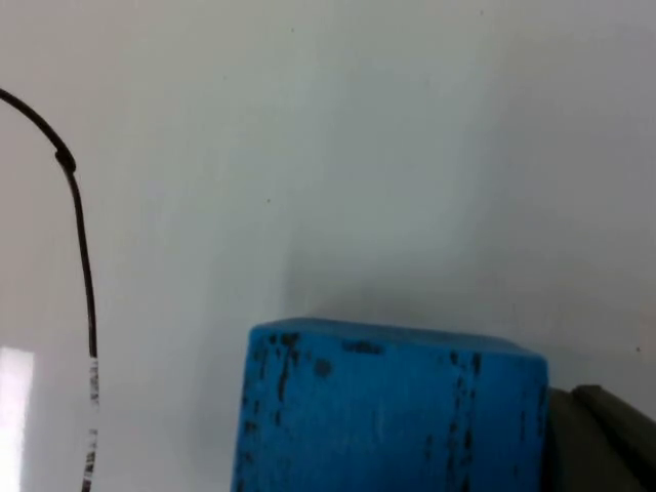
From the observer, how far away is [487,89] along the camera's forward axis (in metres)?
0.162

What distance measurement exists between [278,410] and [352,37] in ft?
0.346

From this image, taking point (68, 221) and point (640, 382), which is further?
point (68, 221)

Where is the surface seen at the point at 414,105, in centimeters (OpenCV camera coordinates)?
(2.3, -4.2, 16.4)

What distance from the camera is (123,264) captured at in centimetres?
17.0

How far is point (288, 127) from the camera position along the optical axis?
0.168 m

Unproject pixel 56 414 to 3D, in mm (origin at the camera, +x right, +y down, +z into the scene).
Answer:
(-72, 40, 168)

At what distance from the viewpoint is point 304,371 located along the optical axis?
0.110 metres

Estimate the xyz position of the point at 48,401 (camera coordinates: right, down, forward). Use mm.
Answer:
(-74, 37, 169)

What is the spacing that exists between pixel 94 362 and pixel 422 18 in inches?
4.97

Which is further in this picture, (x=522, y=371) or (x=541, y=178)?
(x=541, y=178)

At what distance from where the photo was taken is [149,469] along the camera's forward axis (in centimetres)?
16.4

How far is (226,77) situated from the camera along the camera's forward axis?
0.171 metres

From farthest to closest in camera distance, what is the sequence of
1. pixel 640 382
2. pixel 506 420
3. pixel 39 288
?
pixel 39 288 → pixel 640 382 → pixel 506 420

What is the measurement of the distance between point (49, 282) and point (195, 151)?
0.054 metres

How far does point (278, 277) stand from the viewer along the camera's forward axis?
0.165 metres

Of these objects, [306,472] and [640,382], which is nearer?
[306,472]

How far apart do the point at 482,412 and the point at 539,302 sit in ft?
0.197

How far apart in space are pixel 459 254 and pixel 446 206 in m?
0.013

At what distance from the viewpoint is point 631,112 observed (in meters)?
0.158

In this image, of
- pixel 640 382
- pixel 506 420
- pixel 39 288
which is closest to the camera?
pixel 506 420

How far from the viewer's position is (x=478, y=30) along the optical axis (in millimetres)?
164

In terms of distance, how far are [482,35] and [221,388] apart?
0.376 feet
